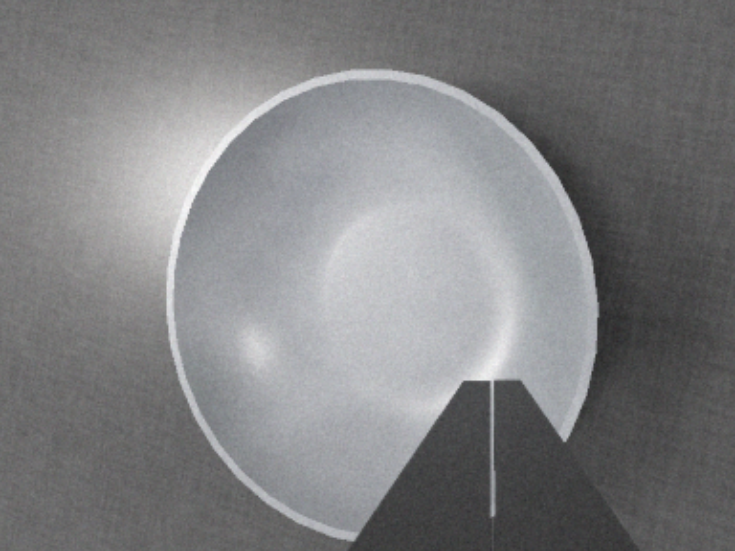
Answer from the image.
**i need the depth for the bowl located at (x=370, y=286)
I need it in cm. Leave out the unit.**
25.8

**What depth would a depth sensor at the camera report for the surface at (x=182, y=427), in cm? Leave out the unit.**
30.8

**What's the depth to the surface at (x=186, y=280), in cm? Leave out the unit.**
26.1

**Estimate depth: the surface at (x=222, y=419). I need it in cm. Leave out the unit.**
26.0

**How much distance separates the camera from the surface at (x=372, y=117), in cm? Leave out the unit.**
23.5

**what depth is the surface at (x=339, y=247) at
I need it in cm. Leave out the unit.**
26.2

